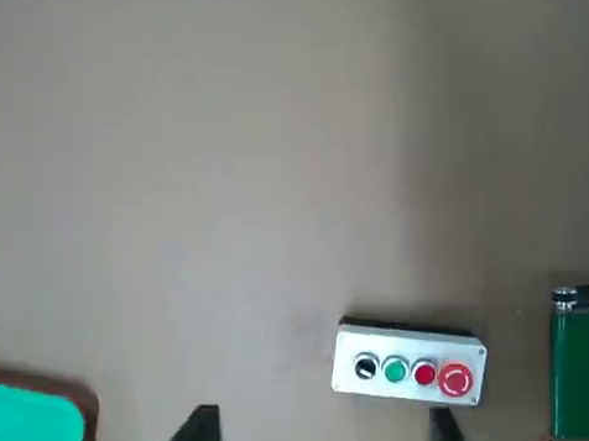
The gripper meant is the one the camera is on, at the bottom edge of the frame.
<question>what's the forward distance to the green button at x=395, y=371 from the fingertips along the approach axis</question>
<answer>The green button at x=395, y=371 is 368 millimetres ahead.</answer>
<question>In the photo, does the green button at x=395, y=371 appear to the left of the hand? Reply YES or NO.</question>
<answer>NO</answer>
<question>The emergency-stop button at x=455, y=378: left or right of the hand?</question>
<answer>It's right for the emergency-stop button at x=455, y=378.</answer>
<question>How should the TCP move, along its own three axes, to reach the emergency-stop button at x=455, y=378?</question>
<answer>Move 116 millimetres to the right, 117 millimetres down and 360 millimetres forward.</answer>
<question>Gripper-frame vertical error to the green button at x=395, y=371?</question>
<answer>The gripper's vertical error to the green button at x=395, y=371, expressed in its own frame, is 112 millimetres down.</answer>
